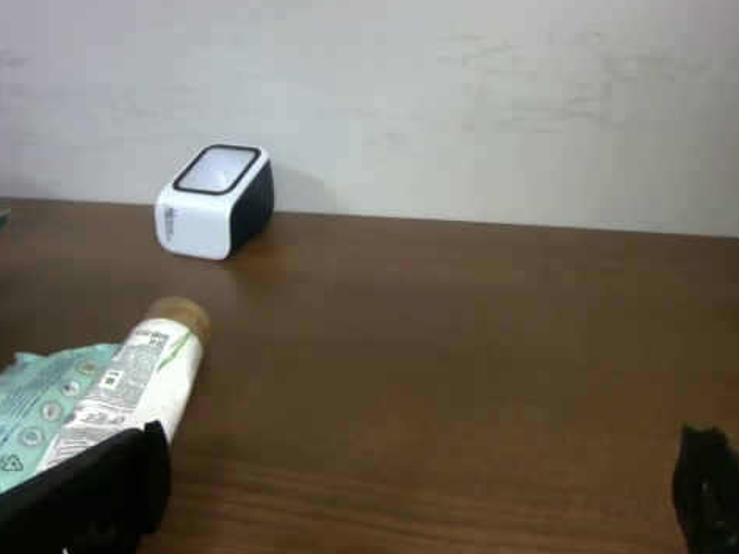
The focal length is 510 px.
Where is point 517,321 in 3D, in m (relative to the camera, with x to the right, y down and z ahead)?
(0.128, 0.038, 0.429)

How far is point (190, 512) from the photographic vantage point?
0.282 meters

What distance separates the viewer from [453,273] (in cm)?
50.7

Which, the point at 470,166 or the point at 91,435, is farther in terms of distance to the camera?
the point at 470,166

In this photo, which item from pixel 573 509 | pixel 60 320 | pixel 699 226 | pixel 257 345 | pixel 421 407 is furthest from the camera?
pixel 699 226

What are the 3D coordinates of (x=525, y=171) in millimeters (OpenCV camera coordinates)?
(181, -122, 575)

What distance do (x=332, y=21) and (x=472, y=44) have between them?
0.489ft

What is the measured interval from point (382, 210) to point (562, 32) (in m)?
0.278

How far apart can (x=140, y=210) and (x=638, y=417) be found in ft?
1.987

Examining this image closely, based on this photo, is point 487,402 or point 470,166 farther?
point 470,166

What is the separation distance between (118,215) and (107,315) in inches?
9.62

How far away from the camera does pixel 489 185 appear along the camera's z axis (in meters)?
0.591

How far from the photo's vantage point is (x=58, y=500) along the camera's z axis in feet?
0.242

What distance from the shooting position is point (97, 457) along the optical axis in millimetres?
83

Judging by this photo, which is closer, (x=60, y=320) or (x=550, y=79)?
(x=60, y=320)

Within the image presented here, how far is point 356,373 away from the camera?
14.91 inches

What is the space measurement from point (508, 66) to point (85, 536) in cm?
54.9

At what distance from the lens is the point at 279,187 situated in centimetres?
64.3

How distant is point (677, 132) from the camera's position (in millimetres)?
522

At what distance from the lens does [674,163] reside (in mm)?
539

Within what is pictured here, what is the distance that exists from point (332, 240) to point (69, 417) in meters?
0.335

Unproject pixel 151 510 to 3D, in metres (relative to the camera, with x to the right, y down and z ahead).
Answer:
(-0.040, 0.043, 0.097)

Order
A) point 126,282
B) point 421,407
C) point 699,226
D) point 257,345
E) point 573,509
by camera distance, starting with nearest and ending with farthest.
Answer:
point 573,509 < point 421,407 < point 257,345 < point 126,282 < point 699,226
